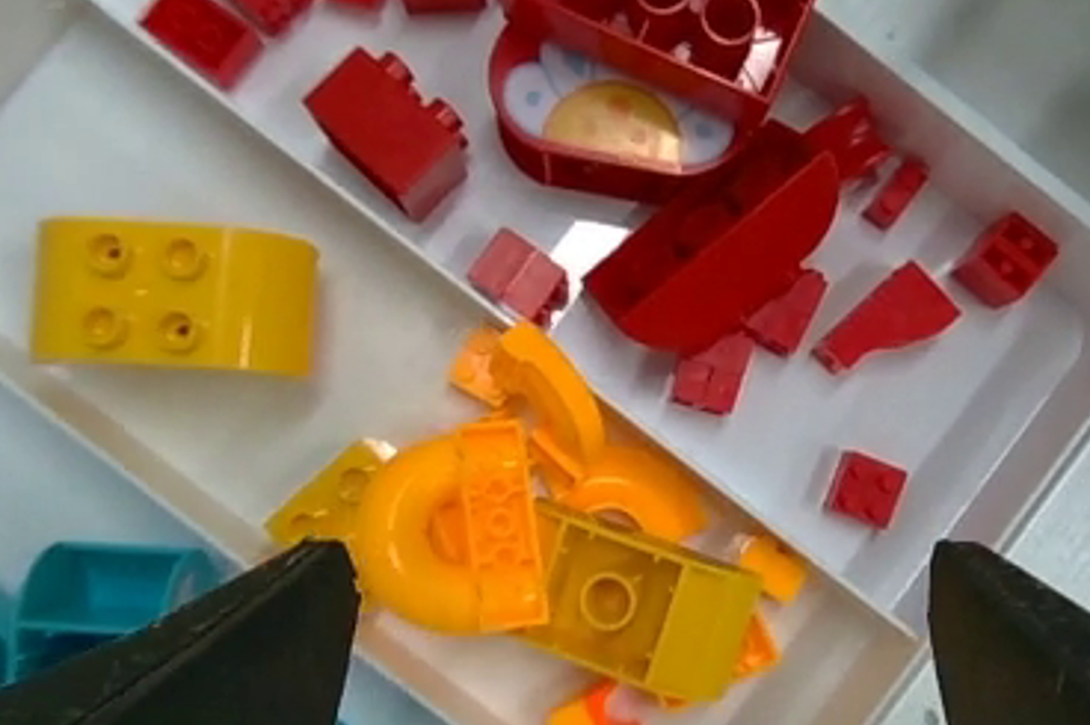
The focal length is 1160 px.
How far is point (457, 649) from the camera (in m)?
0.29
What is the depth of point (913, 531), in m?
0.30
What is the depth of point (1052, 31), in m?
0.32
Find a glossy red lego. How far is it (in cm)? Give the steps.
Pixel: (404, 140)
Edge pixels: (336, 70), (453, 188)
Apparent size = sqrt((453 - 336)^2 + (188 - 70)^2) = 166 px
True size ≈ 3.8 cm
Depth = focal length * true size / apparent size = 1160 * 3.8 / 166 = 26.6 cm
